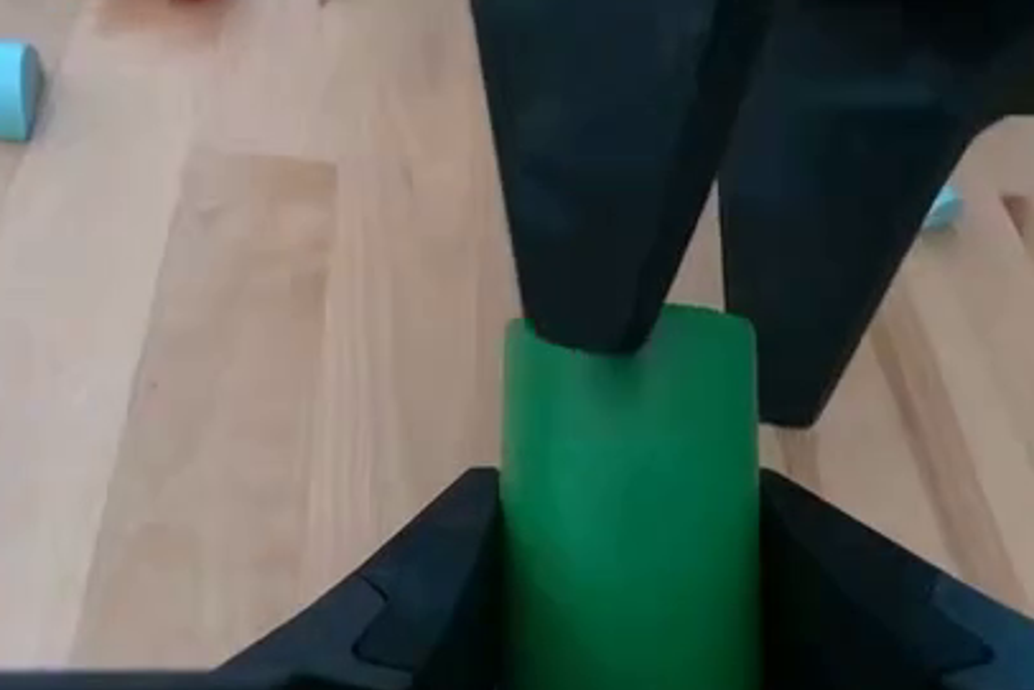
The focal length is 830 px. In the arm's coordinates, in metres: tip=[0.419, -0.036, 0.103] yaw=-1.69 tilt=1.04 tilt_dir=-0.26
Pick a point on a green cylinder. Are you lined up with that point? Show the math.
Green cylinder: pixel (630, 546)
Going straight down, the gripper lands at: (617, 521)
Error right in the picture ~ -0.007 m
Error up in the picture ~ -0.016 m
Picture right, in the arm's axes = (cos(yaw), sin(yaw)) = (cos(-1.69), sin(-1.69)) = (-0.119, -0.993)
Picture up, in the arm's axes = (-sin(yaw), cos(yaw)) = (0.993, -0.119)
Move = error right * picture right + error up * picture up = -0.007 * (-0.119, -0.993) + (-0.016) * (0.993, -0.119) = (-0.015, 0.009) m
New position = tip + move = (0.419, -0.036) + (-0.015, 0.009) = (0.404, -0.027) m
Length of the move = sqrt((-0.015)**2 + 0.009**2) = 0.017 m
Lined up (within 0.02 m)? 0.017 < 0.02, so yes
